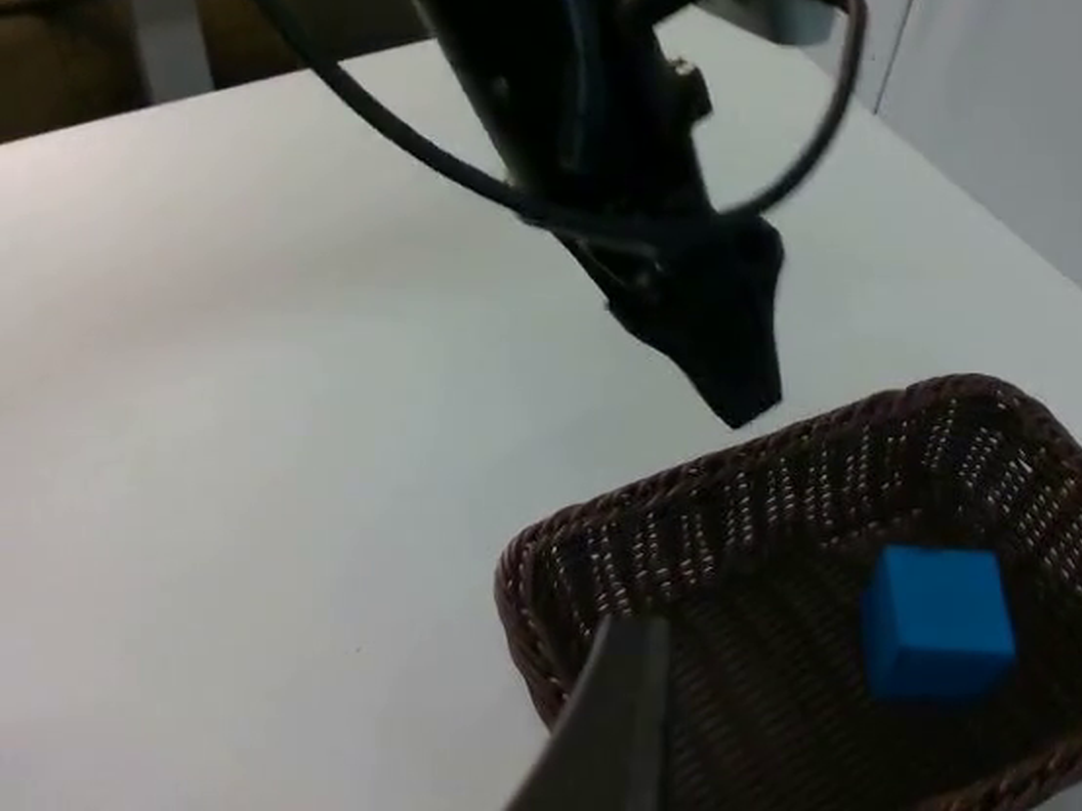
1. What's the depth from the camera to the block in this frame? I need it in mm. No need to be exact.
508
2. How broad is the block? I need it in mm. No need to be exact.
66
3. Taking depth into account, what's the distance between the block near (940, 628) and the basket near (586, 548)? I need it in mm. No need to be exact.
155
